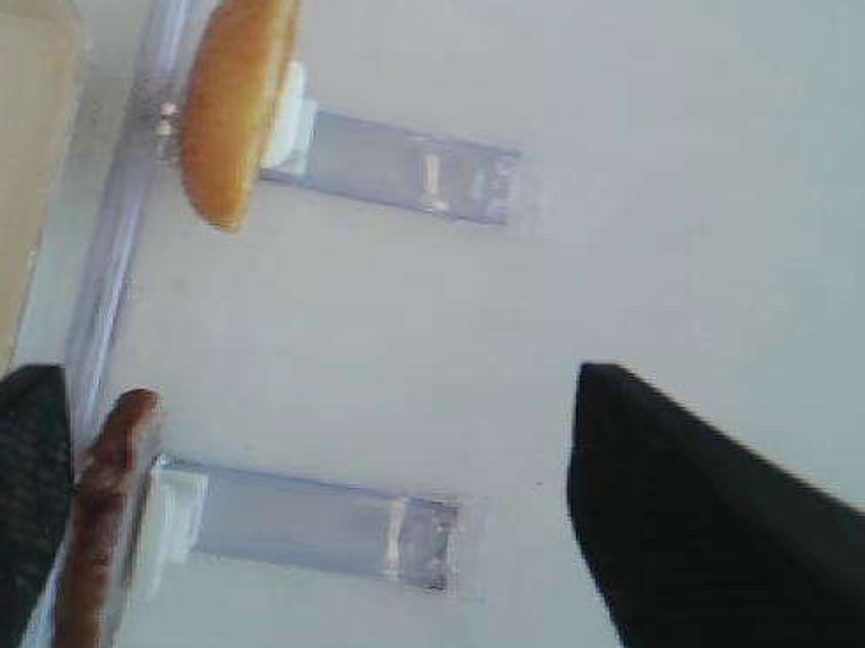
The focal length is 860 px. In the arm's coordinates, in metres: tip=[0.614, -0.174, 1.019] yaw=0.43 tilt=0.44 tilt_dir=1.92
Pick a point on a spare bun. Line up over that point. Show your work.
Spare bun: at (233, 94)
Where the gripper would land: (294, 337)
Offset right in the image ≈ -0.021 m
Offset up in the image ≈ 0.079 m
Image right, in the arm's axes = (cos(yaw), sin(yaw)) = (cos(0.43), sin(0.43)) = (0.909, 0.417)
Image up, in the arm's axes = (-sin(yaw), cos(yaw)) = (-0.417, 0.909)
Move = offset right × image right + offset up × image up = -0.021 × (0.909, 0.417) + 0.079 × (-0.417, 0.909) = (-0.052, 0.063) m
Target = tip + move = (0.614, -0.174) + (-0.052, 0.063) = (0.562, -0.111) m
Distance to move = √((-0.052)² + 0.063²) = 0.082 m
Lined up already (within 0.02 m)? 0.082 ≥ 0.02, so no
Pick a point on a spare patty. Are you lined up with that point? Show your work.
Spare patty: at (103, 553)
Where the gripper would land: (294, 337)
Offset right in the image ≈ -0.056 m
Offset up in the image ≈ -0.057 m
Image right, in the arm's axes = (cos(yaw), sin(yaw)) = (cos(0.43), sin(0.43)) = (0.909, 0.417)
Image up, in the arm's axes = (-sin(yaw), cos(yaw)) = (-0.417, 0.909)
Move = offset right × image right + offset up × image up = -0.056 × (0.909, 0.417) + (-0.057) × (-0.417, 0.909) = (-0.027, -0.075) m
Target = tip + move = (0.614, -0.174) + (-0.027, -0.075) = (0.587, -0.249) m
Distance to move = √((-0.027)² + (-0.075)²) = 0.080 m
Lined up (within 0.02 m)? 0.080 ≥ 0.02, so no
